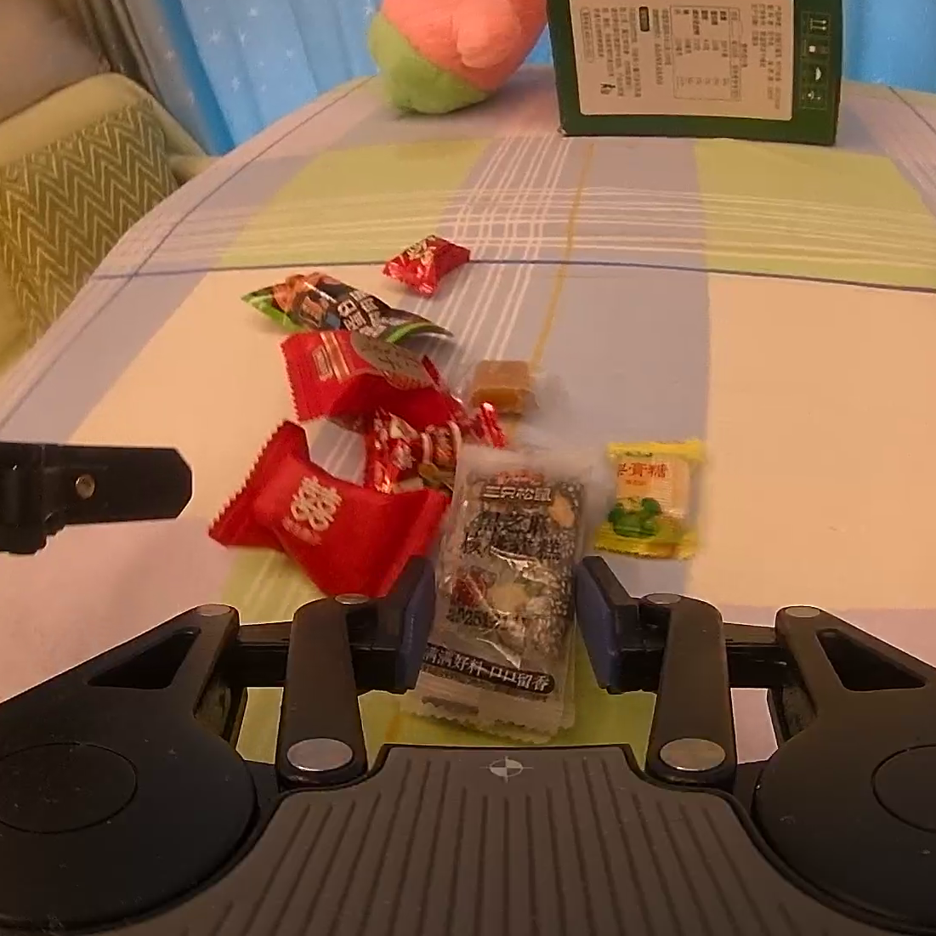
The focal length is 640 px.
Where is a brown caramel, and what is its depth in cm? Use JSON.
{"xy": [502, 384], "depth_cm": 23.6}
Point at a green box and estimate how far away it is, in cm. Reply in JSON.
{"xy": [693, 53], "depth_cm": 36.8}
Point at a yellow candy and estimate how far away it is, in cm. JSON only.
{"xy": [649, 499], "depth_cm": 19.5}
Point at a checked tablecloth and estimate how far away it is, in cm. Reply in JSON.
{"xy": [803, 359], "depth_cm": 24.1}
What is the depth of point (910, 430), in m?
0.206
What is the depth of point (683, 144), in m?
0.402
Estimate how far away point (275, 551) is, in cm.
20.8
